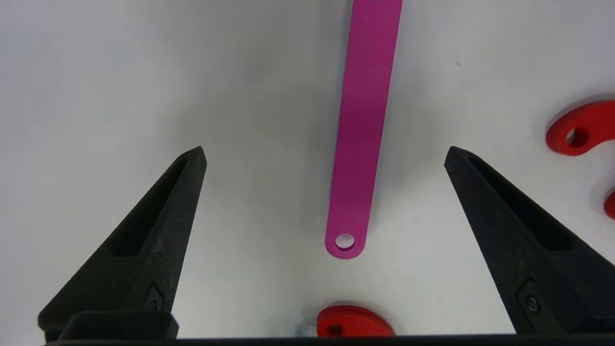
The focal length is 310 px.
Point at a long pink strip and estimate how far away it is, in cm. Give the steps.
Location: (375, 20)
Endpoints: (338, 125), (382, 130)
Span in pixels = √((382 - 338)² + (130 - 125)²) = 44 px
Physical span ≈ 1.9 cm
Depth = focal length · physical span / span in pixels = 310 · 1.9 / 44 = 13.4 cm
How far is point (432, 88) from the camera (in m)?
0.146
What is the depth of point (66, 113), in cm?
15.5
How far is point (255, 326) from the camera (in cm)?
18.1
